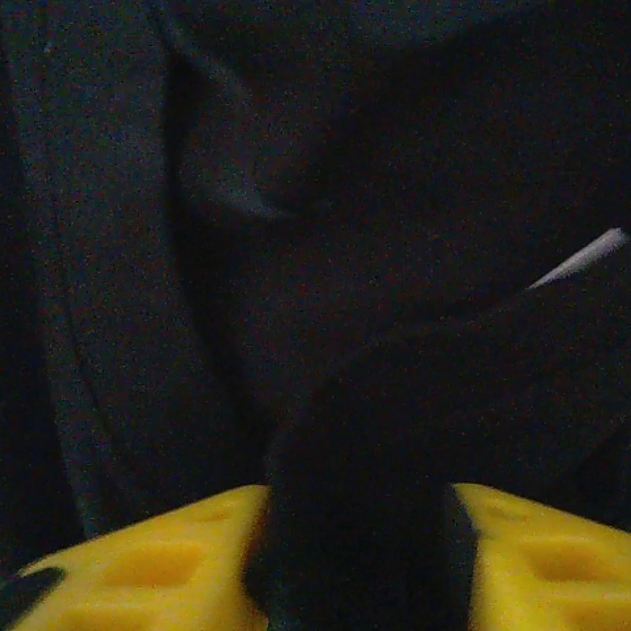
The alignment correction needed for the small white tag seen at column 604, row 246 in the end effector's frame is 5 cm to the right and 4 cm up.
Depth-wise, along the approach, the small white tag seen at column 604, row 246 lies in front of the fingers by 3 cm.
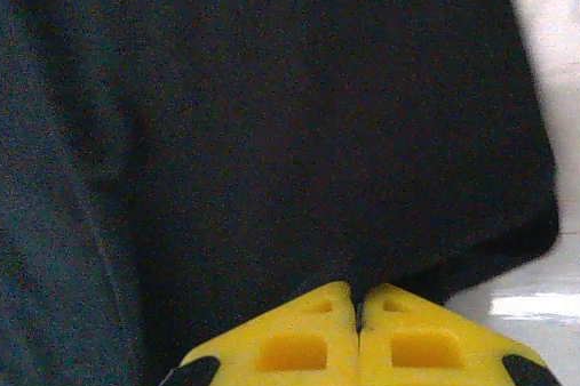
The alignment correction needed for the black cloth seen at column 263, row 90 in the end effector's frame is 3 cm to the left and 2 cm up.
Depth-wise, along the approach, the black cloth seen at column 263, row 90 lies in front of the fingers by 8 cm.
